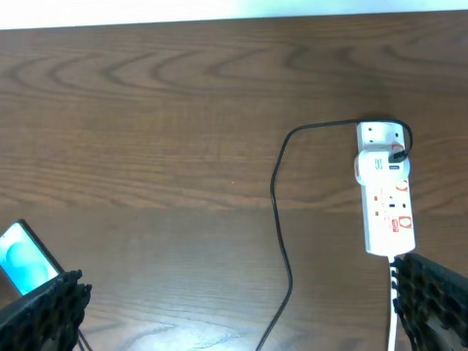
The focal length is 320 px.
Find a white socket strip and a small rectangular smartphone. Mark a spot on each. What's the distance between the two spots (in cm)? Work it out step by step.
White socket strip: pixel (388, 211), depth ≈ 45.7 cm
Small rectangular smartphone: pixel (21, 254), depth ≈ 52.1 cm
Difference in the image plane ≈ 58.0 cm
Depth difference = 52.1 - 45.7 = 6.4 cm
Distance = √(difference in the image plane² + depth difference²) = √(58.0² + 6.4²) = 58.4 cm
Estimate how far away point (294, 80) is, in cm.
54.3
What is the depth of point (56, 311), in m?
0.085
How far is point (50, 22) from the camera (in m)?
0.609
